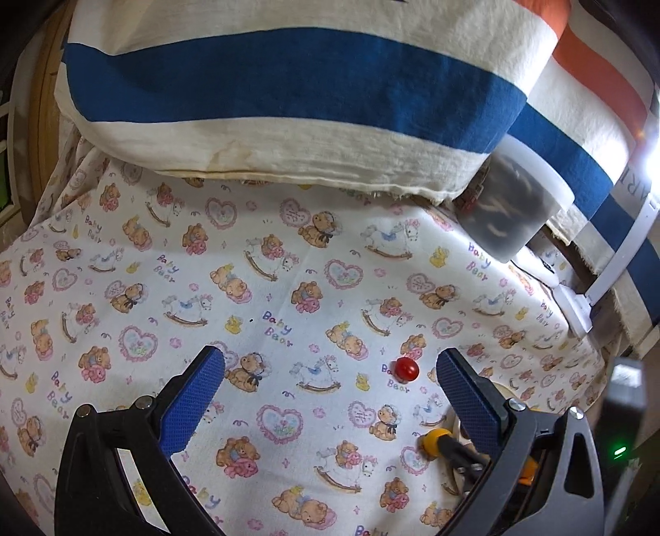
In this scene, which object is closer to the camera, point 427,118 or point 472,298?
point 427,118

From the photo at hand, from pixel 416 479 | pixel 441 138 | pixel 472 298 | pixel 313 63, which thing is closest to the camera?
pixel 313 63

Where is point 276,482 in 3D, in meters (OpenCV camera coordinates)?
(-0.037, 0.146, 0.132)

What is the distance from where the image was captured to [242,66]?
0.362ft

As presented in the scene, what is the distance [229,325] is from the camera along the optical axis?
0.214m

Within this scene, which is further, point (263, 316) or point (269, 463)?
point (263, 316)

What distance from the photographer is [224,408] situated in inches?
6.24

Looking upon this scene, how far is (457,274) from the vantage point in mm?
211

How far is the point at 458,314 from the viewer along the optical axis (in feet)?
0.794

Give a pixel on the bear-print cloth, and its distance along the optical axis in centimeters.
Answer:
(288, 297), 25.2 centimeters

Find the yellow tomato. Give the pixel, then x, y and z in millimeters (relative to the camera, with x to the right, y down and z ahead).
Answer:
(433,439), at (97, 151, 183)

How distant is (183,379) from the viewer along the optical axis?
0.253 ft

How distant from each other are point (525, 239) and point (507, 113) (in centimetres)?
13.2

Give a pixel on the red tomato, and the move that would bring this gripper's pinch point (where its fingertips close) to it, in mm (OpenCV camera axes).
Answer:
(406,369), offset (81, 62, 109)

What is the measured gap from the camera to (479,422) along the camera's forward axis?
0.064 m

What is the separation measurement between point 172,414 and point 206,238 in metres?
0.207

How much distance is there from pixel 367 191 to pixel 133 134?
0.579 feet

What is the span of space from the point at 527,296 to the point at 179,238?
0.377 m

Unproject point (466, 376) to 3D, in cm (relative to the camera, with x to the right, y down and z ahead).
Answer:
(5.2, 3.8, 8.0)

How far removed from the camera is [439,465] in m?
0.180
